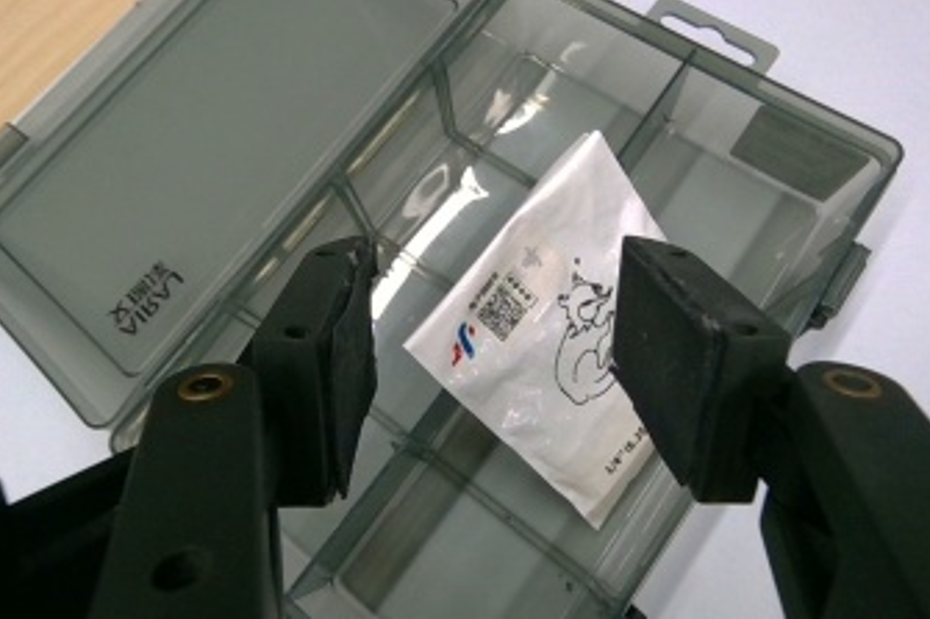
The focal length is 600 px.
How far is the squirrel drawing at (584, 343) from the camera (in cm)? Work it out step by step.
Actual size ≈ 3.3 cm
Opposite edges: (584, 281), (584, 401)
Size in the image = 401 - 281 = 120 px
Distance from the camera = focal length * actual size / size in the image = 600 * 3.3 / 120 = 16.5 cm
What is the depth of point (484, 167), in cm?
21.8
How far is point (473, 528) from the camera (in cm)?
18.1
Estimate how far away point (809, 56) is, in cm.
22.3
